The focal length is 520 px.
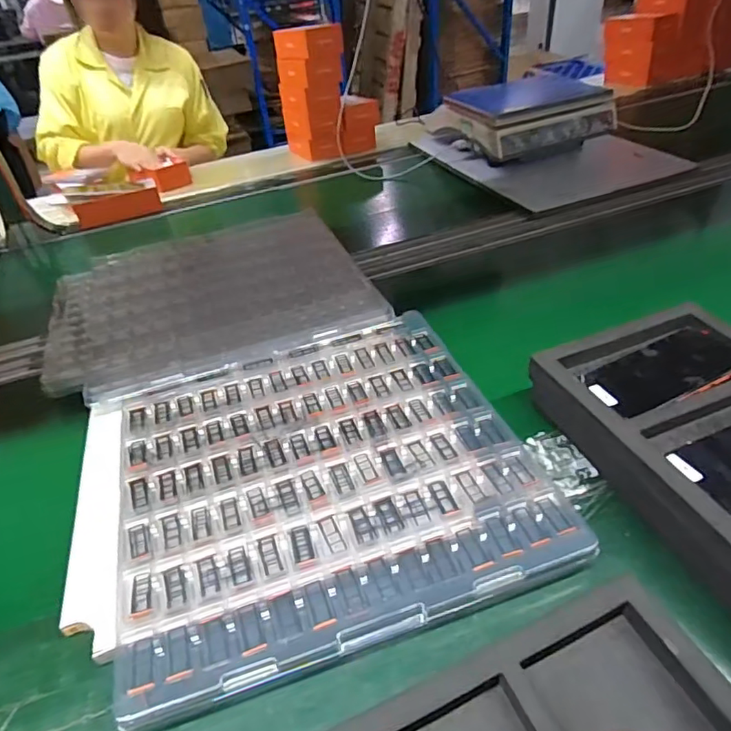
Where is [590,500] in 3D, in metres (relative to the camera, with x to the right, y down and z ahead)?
(0.218, 0.131, 0.505)

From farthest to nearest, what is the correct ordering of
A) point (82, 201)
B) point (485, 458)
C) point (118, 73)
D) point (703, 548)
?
point (118, 73)
point (82, 201)
point (485, 458)
point (703, 548)

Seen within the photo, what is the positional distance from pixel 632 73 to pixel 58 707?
2.05 m

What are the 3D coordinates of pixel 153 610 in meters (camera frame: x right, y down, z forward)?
(-0.174, 0.201, 0.420)

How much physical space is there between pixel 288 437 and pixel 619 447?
12.85 inches

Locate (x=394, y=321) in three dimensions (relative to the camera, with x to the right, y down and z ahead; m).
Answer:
(0.039, -0.059, 0.716)

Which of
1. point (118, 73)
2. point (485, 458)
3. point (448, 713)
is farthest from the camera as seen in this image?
point (118, 73)

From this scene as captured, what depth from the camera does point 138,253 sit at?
91.6 cm

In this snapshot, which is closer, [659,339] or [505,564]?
[505,564]

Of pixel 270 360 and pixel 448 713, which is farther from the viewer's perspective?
pixel 270 360

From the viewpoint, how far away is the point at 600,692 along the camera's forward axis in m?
0.37

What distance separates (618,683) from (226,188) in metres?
1.24

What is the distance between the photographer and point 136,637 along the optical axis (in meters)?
0.40

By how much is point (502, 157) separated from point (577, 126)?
20.1cm

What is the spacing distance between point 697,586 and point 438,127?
47.54 inches

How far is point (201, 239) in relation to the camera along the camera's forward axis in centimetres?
92.6

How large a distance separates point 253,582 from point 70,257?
1.06 m

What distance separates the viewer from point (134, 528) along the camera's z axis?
1.581ft

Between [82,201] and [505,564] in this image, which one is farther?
[82,201]

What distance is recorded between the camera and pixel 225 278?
797 millimetres

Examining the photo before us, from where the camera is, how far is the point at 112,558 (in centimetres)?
45.8

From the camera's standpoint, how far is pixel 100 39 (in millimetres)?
1435

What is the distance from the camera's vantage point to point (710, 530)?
16.06 inches
